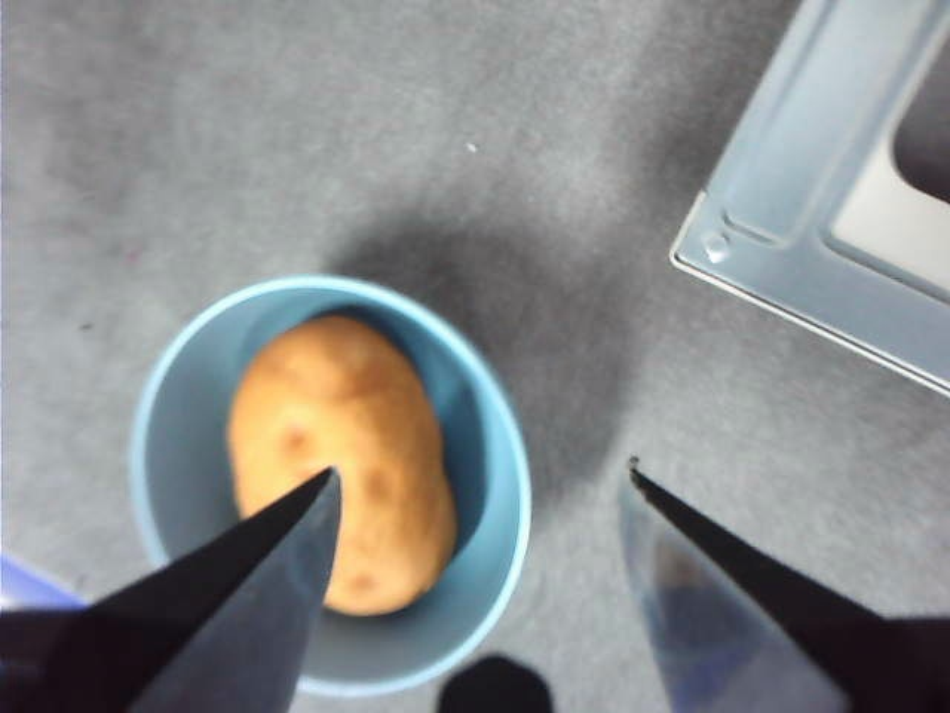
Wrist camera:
The potato seen at (x=343, y=447) — how far ahead of the fingertips along the approach axis? ~4.0 centimetres
How far do I need to slide sideways to line up with the potato seen at (x=343, y=447)? Left: 3.8 centimetres
